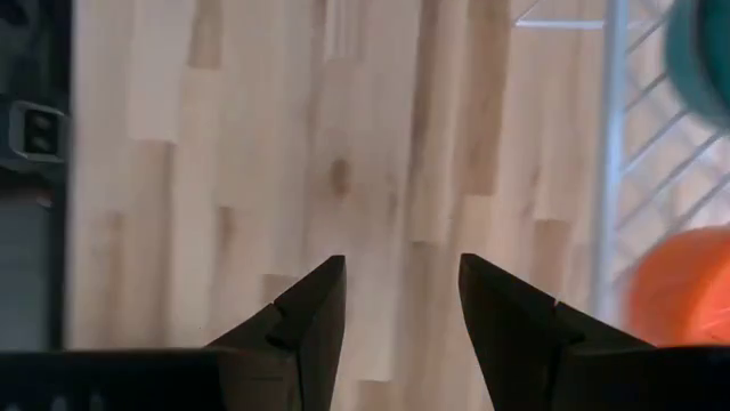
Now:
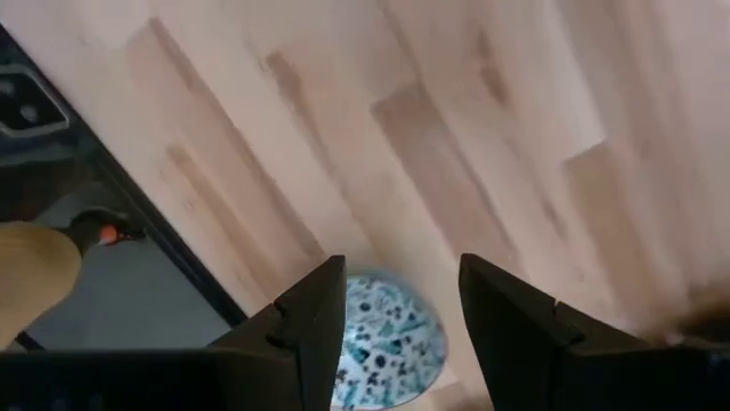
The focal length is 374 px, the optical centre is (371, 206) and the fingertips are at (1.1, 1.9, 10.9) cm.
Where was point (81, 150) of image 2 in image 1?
[56, 177]
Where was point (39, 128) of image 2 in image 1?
[41, 155]
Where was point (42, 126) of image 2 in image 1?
[44, 154]
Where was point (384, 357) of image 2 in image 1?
out of view
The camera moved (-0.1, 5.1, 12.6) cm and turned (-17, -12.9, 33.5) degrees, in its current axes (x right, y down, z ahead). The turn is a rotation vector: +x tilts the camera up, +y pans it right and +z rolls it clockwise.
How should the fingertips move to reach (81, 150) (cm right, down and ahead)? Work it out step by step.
In image 1: (56, 177)
Lens distortion: small
Corrected for the turn = (56, 177) rotated by (17, 12.9, -33.5) degrees = (177, 215)
Shift in x = 177 - 81 = 96 px
Pixels from centre = 177 - 371 = -194 px
Depth = (focal length · move right - pixels from centre · move ahead) / shift = (374 · (-0.1) - (-194) · 12.6) / 96 = (-37.4 - (-2444.4)) / 96 = 2407 / 96 = 25.1 cm
Right of the camera ≈ -19.8 cm
Down from the camera ≈ -3.8 cm
Offset = (right, down, depth) - fingertips = (-19.8, -3.8, 25.1) - (1.1, 1.9, 10.9) = (-20.9, -5.7, 14.2) cm
Between the fingers? no
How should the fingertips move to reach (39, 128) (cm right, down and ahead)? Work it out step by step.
In image 1: (41, 155)
Lens distortion: small
Corrected for the turn = (41, 155) rotated by (17, 12.9, -33.5) degrees = (155, 207)
Shift in x = 155 - 39 = 116 px
Pixels from centre = 155 - 371 = -216 px
Depth = (focal length · move right - pixels from centre · move ahead) / shift = (374 · (-0.1) - (-216) · 12.6) / 116 = (-37.4 - (-2721.6)) / 116 = 2684.2 / 116 = 23.1 cm
Right of the camera ≈ -20.8 cm
Down from the camera ≈ -4.9 cm
Offset = (right, down, depth) - fingertips = (-20.8, -4.9, 23.1) - (1.1, 1.9, 10.9) = (-21.9, -6.8, 12.2) cm
Between the fingers? no
